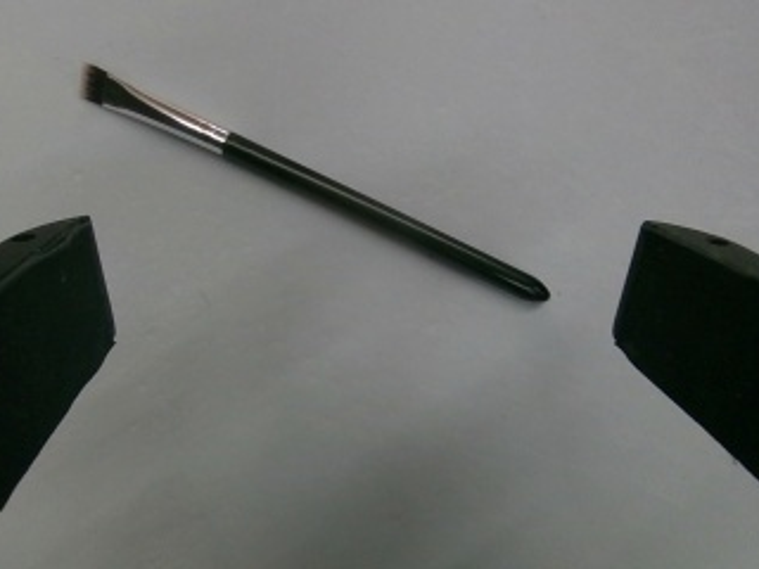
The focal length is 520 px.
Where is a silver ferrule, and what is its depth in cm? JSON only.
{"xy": [162, 114], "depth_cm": 15.3}
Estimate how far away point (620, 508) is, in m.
0.140
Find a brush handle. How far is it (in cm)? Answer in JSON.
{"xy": [245, 152], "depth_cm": 15.1}
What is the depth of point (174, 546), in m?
0.132
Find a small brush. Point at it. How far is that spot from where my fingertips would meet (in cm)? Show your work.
Where the fingertips would meet: at (357, 262), depth ≈ 10.8 cm
Small brush: at (110, 91), depth ≈ 15.3 cm
Ahead = object depth - fingertip depth = 15.3 - 10.8 = 4.5 cm
Right of the fingertips ≈ -7.2 cm
Down from the fingertips ≈ -5.3 cm
Straight-line distance = √(ahead² + right² + down²) = √(4.5² + (-7.2)² + (-5.3)²) = 10.0 cm
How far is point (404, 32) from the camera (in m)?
0.162
